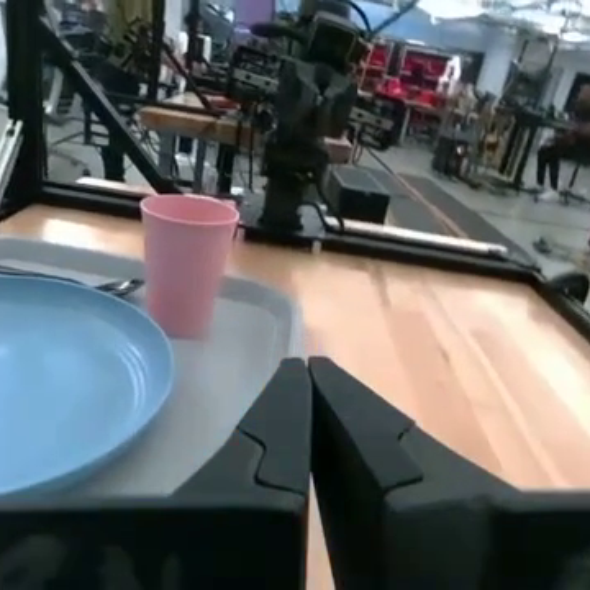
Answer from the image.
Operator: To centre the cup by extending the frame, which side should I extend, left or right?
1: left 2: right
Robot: 1
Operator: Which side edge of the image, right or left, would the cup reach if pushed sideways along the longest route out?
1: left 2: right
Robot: 2
